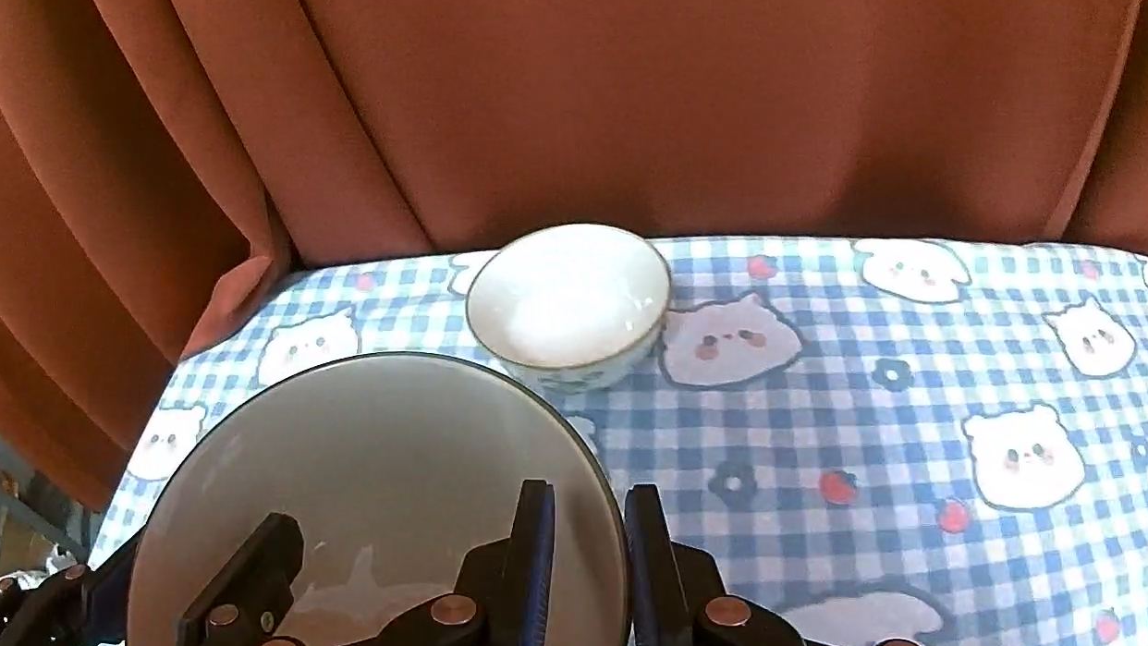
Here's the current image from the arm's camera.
Estimate the small white bowl's real width, not how big it looks in the image. Round it. Reply in plain English. -> 12 cm wide.
Farther one, the small white bowl or the rust-coloured curtain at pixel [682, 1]? Reply in plain English. -> The small white bowl.
